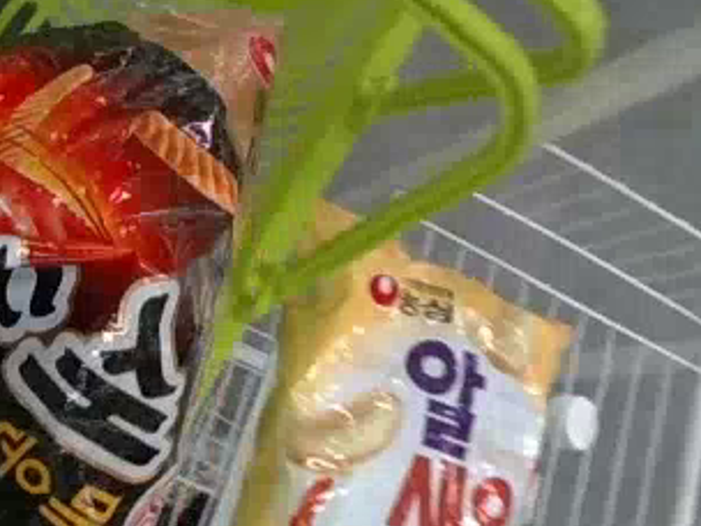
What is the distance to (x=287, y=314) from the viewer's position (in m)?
0.441

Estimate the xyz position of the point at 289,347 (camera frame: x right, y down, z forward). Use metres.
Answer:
(-0.030, 0.040, 0.432)

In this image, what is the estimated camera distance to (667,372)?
647mm

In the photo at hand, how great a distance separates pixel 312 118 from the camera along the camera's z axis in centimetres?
36.0

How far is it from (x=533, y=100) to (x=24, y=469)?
14.1 centimetres

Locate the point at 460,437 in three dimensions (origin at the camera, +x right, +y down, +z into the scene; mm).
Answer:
(51, 83, 446)

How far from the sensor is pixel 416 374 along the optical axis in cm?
44.1

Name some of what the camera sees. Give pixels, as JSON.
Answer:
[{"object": "crackers", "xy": [81, 469]}]

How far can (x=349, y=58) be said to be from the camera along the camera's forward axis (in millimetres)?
364

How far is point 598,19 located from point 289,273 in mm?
117

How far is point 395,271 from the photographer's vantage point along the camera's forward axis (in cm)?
45.1

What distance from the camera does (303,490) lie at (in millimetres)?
408

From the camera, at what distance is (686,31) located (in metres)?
0.368
